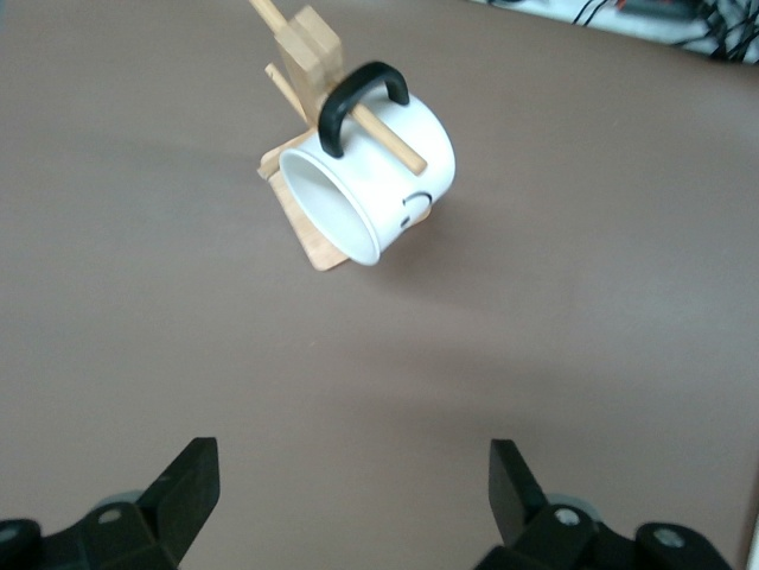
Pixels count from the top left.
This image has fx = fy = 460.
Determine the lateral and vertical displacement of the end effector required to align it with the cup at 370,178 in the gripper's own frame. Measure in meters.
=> 0.002 right and 0.119 up
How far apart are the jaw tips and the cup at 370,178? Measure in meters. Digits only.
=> 0.171
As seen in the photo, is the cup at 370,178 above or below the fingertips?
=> above
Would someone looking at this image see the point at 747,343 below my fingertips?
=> no
